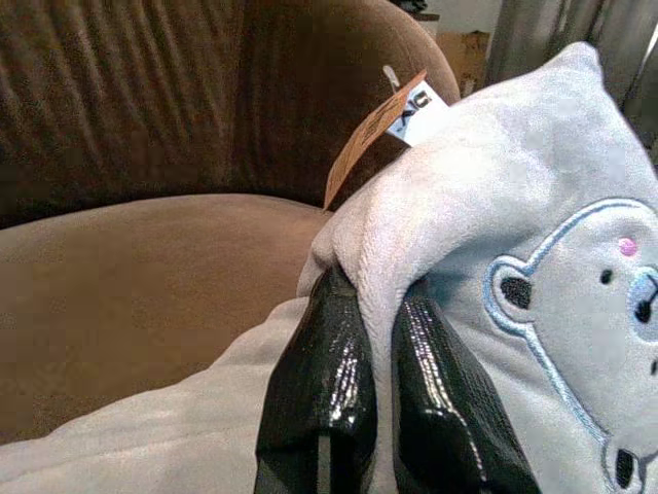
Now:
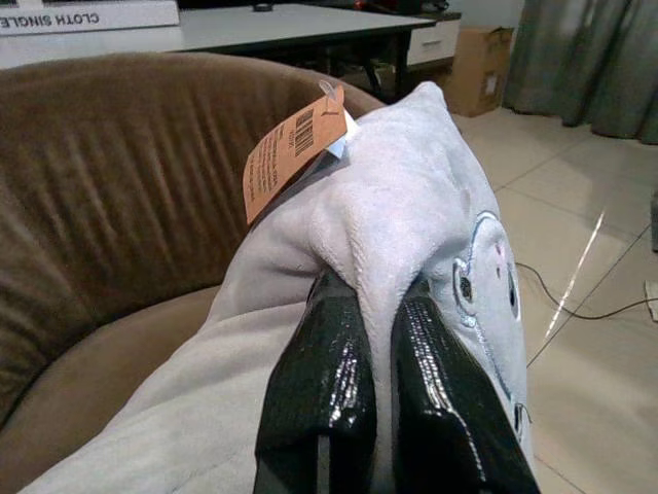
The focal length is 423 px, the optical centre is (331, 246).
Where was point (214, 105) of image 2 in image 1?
out of view
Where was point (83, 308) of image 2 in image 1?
out of view
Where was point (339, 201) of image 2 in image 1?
moved
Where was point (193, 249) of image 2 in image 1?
[122, 138]
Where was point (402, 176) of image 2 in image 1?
moved
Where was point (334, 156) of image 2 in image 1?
moved
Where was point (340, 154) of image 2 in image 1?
moved
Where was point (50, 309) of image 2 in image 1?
out of view
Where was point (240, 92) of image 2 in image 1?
out of view
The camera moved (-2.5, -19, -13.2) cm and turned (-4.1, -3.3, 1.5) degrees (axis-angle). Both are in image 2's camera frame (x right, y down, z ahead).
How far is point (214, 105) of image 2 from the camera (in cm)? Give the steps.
Match in image 1: out of view, so can't triangulate
Estimated depth ≈ 69.9 cm
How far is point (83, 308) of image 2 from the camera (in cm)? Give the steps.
Match in image 1: out of view, so can't triangulate
Estimated depth ≈ 65.5 cm
